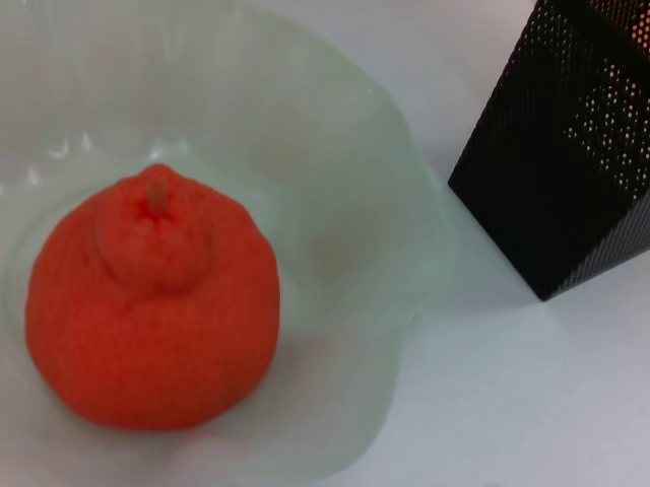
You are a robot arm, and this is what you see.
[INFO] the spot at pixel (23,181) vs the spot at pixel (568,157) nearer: The spot at pixel (568,157)
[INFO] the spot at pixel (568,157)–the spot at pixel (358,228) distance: 8.1 cm
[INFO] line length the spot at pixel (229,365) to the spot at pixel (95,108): 14.9 cm
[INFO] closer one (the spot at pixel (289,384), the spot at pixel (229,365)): The spot at pixel (229,365)
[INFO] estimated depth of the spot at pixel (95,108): 27.6 cm
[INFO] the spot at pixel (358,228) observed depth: 24.8 cm
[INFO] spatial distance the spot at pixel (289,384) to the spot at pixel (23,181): 14.6 cm
